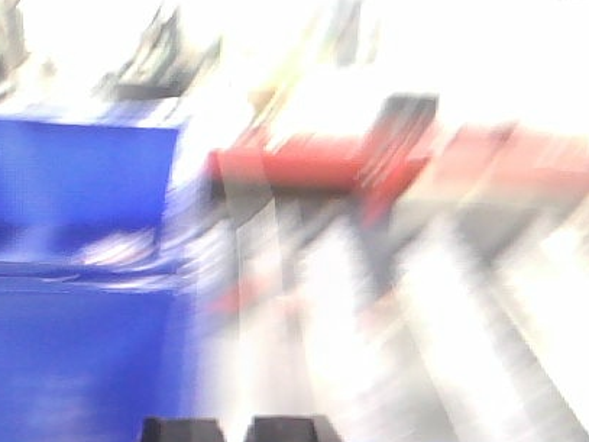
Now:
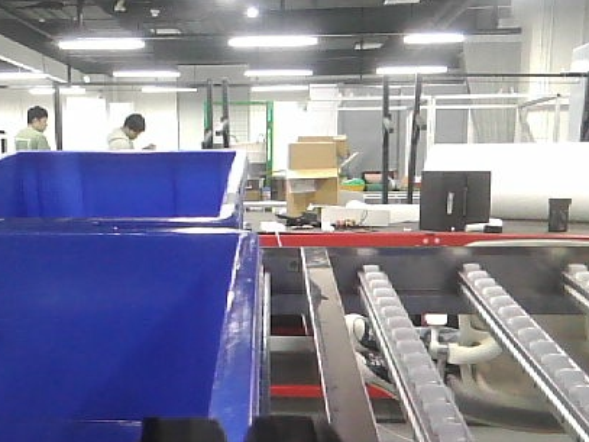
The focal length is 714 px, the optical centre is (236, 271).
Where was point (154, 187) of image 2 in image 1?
[100, 167]
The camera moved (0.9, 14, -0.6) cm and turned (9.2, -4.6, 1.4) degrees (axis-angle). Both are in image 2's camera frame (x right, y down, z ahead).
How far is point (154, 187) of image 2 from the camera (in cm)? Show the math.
Match in image 1: (100, 167)
Lens distortion: small
With the camera's turn undone = (100, 167) rotated by (-9.2, 4.6, -1.4) degrees = (159, 286)
Disparity in y = 286 − 187 = 99 px
Pixels from centre = 286 − 271 = 15 px
Depth = (focal length × move down − pixels from centre × move ahead) / disparity = (714 × 14 − 15 × (-0.6)) / 99 = (9996 − (-9)) / 99 = 10005 / 99 = 101.1 cm
